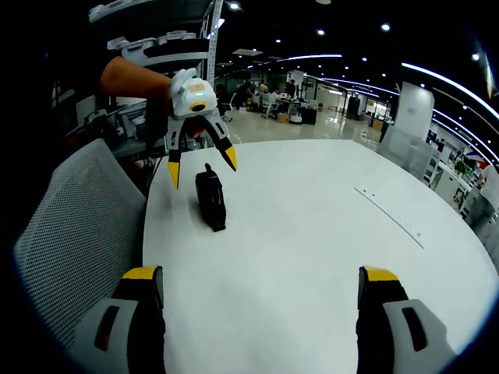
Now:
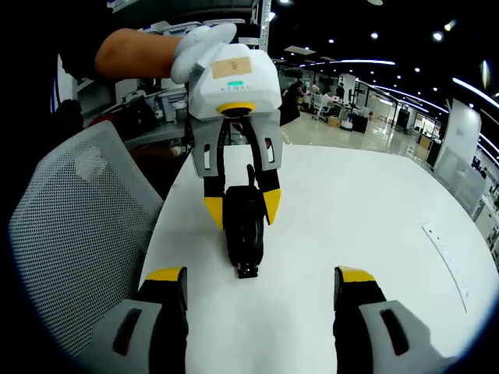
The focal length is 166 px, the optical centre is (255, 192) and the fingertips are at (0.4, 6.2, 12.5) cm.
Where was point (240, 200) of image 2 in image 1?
[204, 180]
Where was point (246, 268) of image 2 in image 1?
[217, 222]
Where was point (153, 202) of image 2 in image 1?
[138, 202]
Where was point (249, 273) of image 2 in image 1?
[220, 226]
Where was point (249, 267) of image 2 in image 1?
[219, 221]
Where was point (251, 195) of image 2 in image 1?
[211, 174]
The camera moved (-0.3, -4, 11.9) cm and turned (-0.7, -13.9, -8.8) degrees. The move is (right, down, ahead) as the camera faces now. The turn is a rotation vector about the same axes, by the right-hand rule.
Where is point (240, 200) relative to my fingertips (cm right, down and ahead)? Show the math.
Match in image 1: (204, 180)
Lens distortion: too large to triangulate
Depth by eye: about 18.2 cm
Right of the camera = (x - centre x) * depth / focal length = (240 - 255) * 18.2 / 166 = -1.6 cm
Down from the camera = (y - centre y) * depth / focal length = (200 - 192) * 18.2 / 166 = 0.9 cm
From the fingertips = (right, down, depth) - fingertips = (-1.6, 0.9, 18.2) - (0.4, 6.2, 12.5) = (-2.0, -5.3, 5.7) cm
Would closing now pinch that exact spot? no
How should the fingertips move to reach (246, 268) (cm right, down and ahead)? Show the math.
Match in image 1: (217, 222)
Lens distortion: too large to triangulate
Depth by eye: about 19.0 cm
Right of the camera: about -1.2 cm
Down from the camera: about 9.5 cm
From the fingertips = (right, down, depth) - fingertips = (-1.2, 9.5, 19.0) - (0.4, 6.2, 12.5) = (-1.6, 3.3, 6.5) cm
Would closing now pinch that exact spot? no
